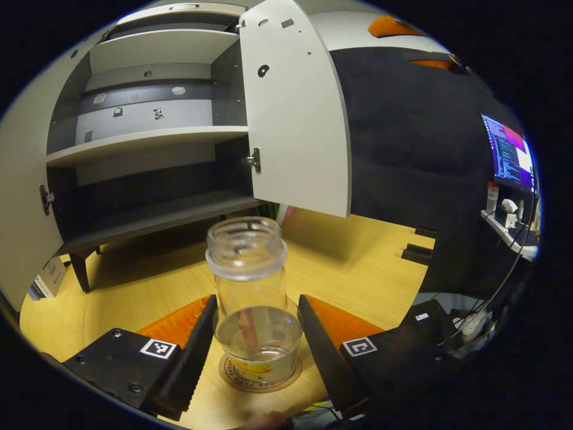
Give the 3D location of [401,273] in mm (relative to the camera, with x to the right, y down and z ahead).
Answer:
(241, 130, 322)

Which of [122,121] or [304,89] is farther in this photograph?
[122,121]

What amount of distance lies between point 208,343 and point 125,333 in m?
0.055

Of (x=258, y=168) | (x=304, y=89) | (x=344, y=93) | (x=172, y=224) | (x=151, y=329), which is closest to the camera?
(x=151, y=329)

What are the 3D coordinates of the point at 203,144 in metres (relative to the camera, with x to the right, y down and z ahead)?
(-0.262, -0.268, 0.544)

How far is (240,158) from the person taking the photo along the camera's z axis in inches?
18.36

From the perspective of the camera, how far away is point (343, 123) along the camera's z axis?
23.8 cm

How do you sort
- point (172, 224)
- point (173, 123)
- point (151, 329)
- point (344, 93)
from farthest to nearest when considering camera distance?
point (344, 93)
point (173, 123)
point (172, 224)
point (151, 329)

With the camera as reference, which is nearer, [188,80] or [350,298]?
[350,298]

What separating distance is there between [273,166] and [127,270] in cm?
44.4

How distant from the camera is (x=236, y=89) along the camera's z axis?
0.409 metres

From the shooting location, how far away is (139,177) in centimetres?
43.6

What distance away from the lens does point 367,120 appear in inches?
34.57

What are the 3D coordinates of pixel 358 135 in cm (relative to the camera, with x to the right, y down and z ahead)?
(39.6, -46.8, 88.4)

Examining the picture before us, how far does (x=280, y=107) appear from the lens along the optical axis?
31.0cm

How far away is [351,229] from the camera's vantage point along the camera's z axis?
54.3 centimetres

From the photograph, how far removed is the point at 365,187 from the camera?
1004 millimetres

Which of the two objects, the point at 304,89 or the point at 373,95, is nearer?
the point at 304,89

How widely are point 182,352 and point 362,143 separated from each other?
109.3 cm

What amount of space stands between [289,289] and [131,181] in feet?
1.784

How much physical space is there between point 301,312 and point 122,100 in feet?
2.460

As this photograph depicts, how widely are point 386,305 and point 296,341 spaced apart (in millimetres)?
226

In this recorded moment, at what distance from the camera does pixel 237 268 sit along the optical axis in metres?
0.083
